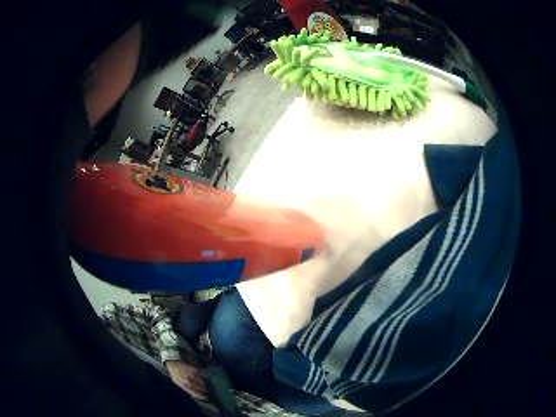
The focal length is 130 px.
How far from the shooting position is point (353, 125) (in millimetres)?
111

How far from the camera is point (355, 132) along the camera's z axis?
108 mm
